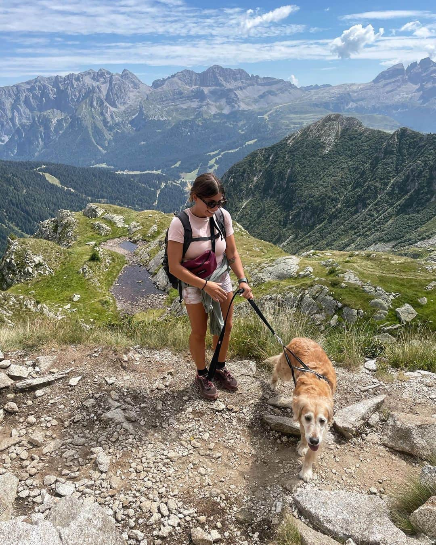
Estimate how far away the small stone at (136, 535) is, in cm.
326.6
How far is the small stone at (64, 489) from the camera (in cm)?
370.3
